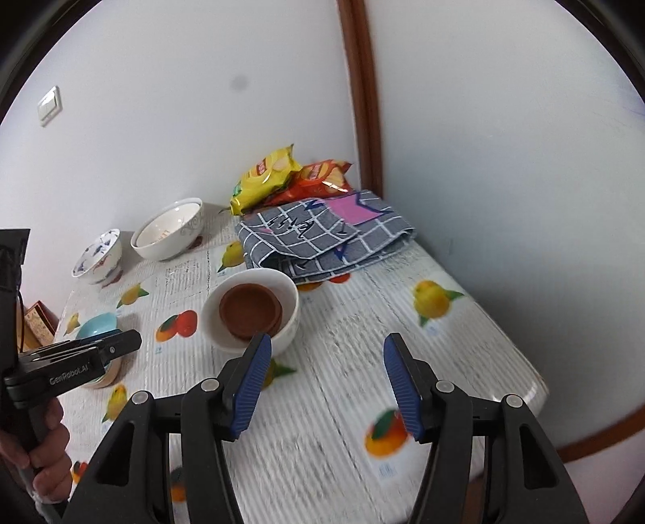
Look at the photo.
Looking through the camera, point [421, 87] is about 35.7 cm away.
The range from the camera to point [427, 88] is 34.5 cm.
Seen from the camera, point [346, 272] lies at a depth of 36.6 cm.
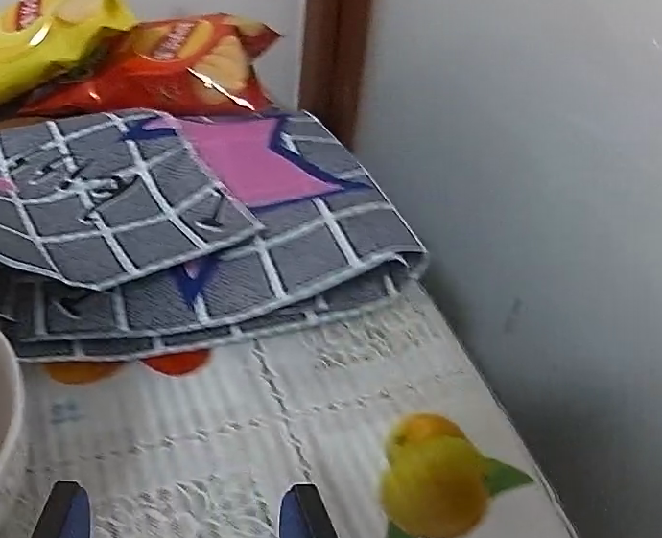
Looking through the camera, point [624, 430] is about 35.7 cm away.
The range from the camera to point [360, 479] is 24.7 cm.
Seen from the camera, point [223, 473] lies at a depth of 23.6 cm.
